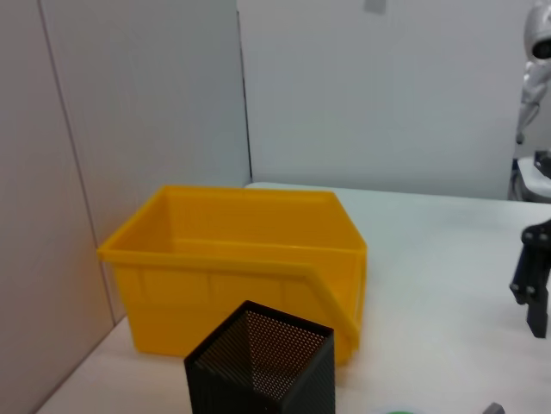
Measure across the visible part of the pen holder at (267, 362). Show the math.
True size ≈ 9.4 cm
Edges: (187, 357), (333, 357)
Size in the image = 333 − 187 = 146 px
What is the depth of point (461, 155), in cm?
76.9
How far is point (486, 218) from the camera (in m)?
0.699
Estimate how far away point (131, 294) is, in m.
0.458
